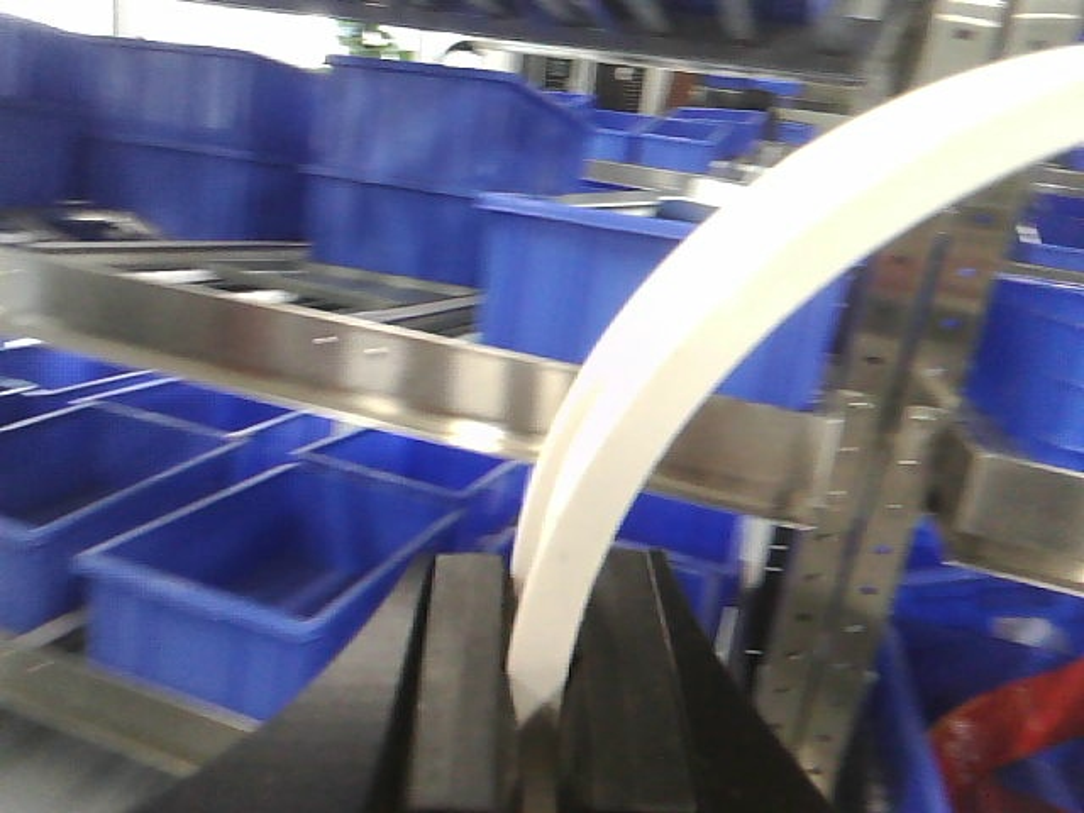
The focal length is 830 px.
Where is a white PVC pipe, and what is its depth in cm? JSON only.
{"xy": [678, 324], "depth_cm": 8.0}
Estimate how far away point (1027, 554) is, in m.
0.78
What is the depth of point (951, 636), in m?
1.40
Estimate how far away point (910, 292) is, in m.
0.77
